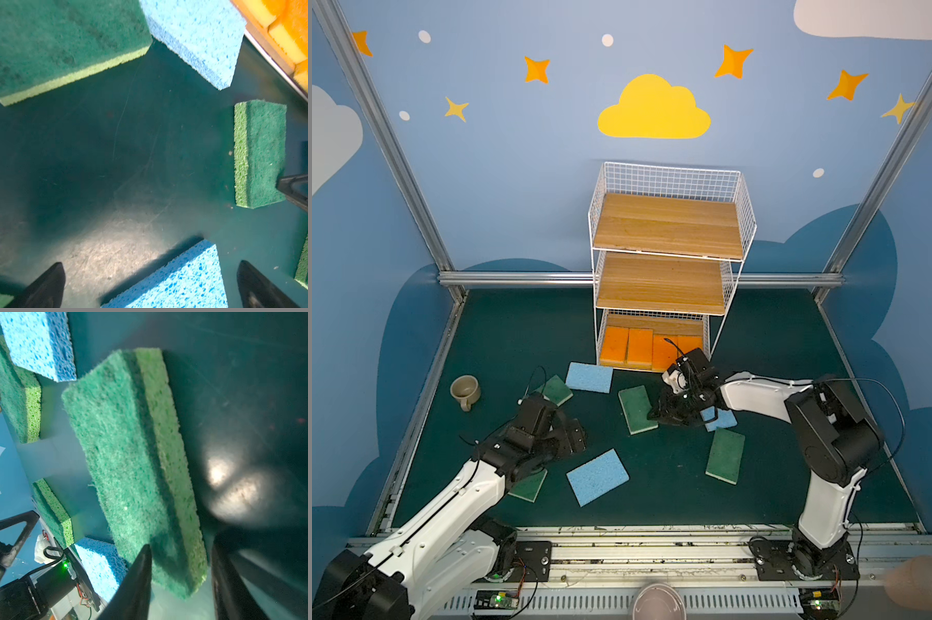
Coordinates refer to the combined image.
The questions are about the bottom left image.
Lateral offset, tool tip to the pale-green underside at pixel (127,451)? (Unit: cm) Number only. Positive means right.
-2.3
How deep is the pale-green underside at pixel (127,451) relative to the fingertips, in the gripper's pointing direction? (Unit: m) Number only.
0.009
